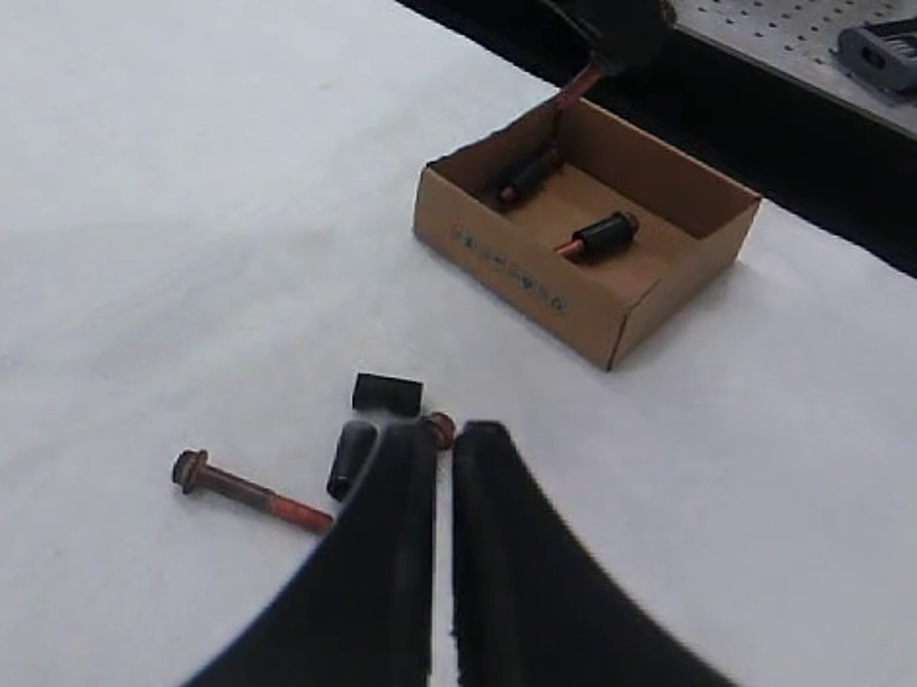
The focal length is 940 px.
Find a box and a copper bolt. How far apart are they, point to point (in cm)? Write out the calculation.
Box: at (602, 306), depth ≈ 50.2 cm
Copper bolt: at (191, 471), depth ≈ 42.1 cm
Offset across the image ≈ 20.6 cm
Depth offset = 50.2 - 42.1 = 8.1 cm
Distance = √(offset across the image² + depth offset²) = √(20.6² + 8.1²) = 22.1 cm
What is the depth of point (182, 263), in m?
0.54
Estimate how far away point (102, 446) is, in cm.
44.0
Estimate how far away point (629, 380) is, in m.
0.52
